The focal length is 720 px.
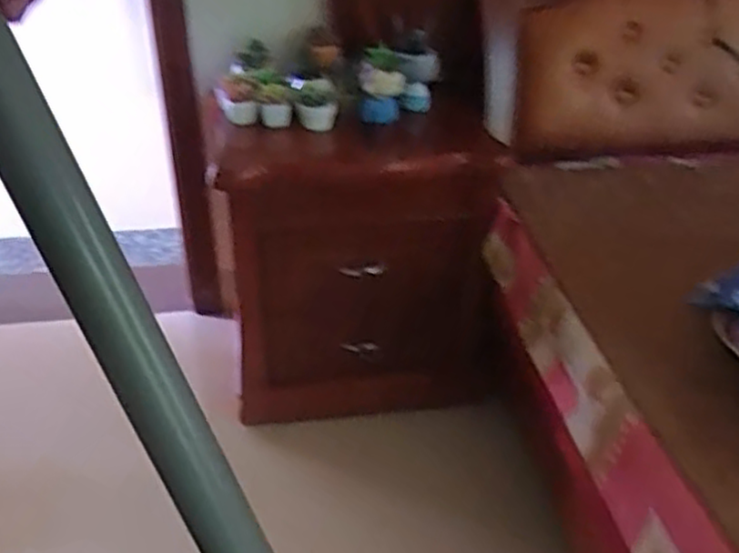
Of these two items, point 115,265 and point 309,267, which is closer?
point 115,265

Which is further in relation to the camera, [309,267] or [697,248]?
[697,248]

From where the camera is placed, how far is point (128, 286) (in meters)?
0.326

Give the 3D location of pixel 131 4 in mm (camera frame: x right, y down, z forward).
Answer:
(-487, -557, 1447)

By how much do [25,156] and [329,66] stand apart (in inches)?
44.13

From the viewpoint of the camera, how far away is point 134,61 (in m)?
1.491

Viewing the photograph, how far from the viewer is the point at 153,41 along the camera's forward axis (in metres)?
1.466

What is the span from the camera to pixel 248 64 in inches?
54.13

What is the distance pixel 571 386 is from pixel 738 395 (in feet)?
0.712

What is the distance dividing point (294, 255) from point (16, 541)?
1.637 metres

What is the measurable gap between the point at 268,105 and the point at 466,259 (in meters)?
0.464

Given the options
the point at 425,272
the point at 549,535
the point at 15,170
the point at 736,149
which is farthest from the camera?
the point at 736,149

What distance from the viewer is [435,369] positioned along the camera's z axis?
141.3 cm

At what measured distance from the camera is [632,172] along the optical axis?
1487mm

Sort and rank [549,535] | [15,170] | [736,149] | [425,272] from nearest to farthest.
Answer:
[15,170], [549,535], [425,272], [736,149]

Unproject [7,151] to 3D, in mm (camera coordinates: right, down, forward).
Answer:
(-153, -53, 300)

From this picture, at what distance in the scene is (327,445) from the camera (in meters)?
1.483

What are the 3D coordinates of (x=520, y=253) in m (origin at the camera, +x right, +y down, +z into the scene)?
(0.265, -0.041, 1.274)

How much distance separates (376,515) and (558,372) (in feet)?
1.684

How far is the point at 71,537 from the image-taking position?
95.04 inches

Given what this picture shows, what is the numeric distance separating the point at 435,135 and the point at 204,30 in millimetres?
497

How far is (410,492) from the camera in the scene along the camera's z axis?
4.531ft

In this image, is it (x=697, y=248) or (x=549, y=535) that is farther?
(x=697, y=248)
